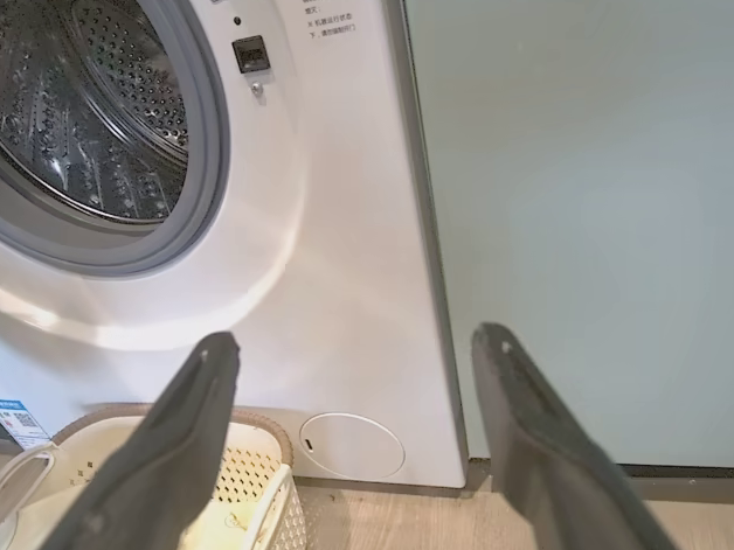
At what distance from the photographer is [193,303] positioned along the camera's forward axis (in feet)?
1.748

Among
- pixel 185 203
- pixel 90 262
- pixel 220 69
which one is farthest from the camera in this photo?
pixel 90 262

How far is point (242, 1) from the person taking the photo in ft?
1.183

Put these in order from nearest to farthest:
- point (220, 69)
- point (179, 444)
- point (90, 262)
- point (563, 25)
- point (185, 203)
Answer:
point (179, 444)
point (563, 25)
point (220, 69)
point (185, 203)
point (90, 262)

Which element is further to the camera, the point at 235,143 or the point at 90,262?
the point at 90,262

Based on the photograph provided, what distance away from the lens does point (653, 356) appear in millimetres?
445

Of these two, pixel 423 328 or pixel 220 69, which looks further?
pixel 423 328

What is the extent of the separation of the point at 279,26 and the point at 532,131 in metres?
0.171

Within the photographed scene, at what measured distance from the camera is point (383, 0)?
0.330 meters

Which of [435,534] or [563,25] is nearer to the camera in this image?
[563,25]

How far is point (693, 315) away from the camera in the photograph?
0.417 metres

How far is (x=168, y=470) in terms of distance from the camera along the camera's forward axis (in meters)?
0.074

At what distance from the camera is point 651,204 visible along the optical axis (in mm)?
373

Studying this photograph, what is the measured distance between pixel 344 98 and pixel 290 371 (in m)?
0.272

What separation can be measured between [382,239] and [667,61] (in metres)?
0.214

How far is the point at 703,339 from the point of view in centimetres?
42.8

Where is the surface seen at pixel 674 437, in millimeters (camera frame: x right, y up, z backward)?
(265, -140, -493)

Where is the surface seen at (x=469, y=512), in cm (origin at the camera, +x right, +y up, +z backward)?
(10.7, -25.1, -60.3)

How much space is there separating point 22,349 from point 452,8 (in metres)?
0.562

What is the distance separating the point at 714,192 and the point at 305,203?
27.2 cm

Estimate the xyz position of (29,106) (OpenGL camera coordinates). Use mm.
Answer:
(-339, 169, -560)

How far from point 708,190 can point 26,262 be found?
0.587 meters

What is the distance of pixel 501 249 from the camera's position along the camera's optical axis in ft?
1.358
